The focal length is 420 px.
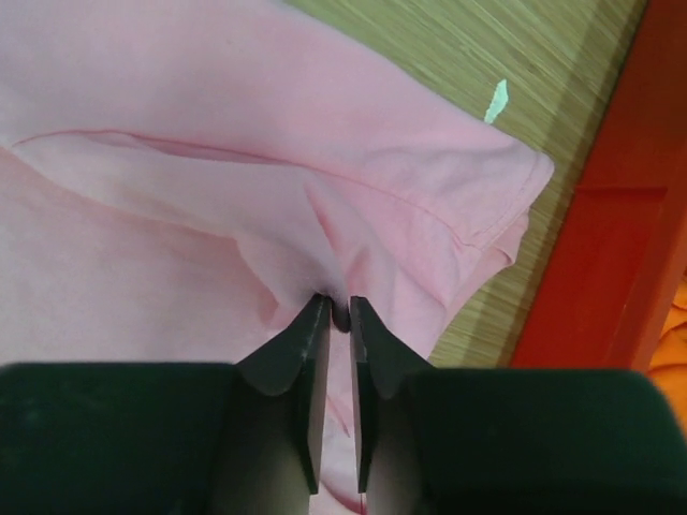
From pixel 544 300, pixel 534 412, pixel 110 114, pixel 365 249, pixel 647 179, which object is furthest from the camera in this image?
pixel 544 300

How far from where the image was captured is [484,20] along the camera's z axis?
218 mm

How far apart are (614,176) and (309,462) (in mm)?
235

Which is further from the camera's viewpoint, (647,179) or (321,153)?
(647,179)

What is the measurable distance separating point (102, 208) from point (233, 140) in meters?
0.055

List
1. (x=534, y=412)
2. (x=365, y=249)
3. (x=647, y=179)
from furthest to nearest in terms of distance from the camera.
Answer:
1. (x=647, y=179)
2. (x=365, y=249)
3. (x=534, y=412)

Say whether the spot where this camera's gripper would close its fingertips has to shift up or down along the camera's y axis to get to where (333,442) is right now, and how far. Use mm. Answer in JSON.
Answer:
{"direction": "down", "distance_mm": 78}

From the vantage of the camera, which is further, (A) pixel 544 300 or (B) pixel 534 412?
(A) pixel 544 300

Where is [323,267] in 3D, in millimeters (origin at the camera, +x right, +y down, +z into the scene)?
(-8, 4, 163)

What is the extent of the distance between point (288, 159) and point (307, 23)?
0.053 m

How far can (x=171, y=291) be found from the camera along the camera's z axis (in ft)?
0.557

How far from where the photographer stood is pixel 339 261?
0.173 m

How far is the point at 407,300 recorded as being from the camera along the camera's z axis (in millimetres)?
200

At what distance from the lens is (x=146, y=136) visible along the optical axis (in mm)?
153

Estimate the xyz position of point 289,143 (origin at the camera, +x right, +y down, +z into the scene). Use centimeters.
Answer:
(-2.3, -4.7, 17.4)

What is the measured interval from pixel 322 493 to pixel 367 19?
0.234m

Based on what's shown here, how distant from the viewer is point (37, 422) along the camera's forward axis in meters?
0.031

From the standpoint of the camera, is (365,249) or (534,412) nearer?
(534,412)

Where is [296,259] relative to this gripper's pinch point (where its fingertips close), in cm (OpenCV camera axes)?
(-1.6, -1.7, 1.4)

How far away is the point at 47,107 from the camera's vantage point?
13.9 cm

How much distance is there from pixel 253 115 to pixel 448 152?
0.304 feet

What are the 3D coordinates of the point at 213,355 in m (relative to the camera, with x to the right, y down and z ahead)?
(-0.057, 0.043, 0.181)

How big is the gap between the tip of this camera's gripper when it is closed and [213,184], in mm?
65

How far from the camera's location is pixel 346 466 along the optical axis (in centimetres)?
22.1

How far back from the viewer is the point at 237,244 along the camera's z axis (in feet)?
0.567

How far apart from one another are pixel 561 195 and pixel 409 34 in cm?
13.9

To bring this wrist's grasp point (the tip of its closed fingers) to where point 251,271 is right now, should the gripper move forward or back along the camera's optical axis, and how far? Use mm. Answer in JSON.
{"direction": "forward", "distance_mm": 33}
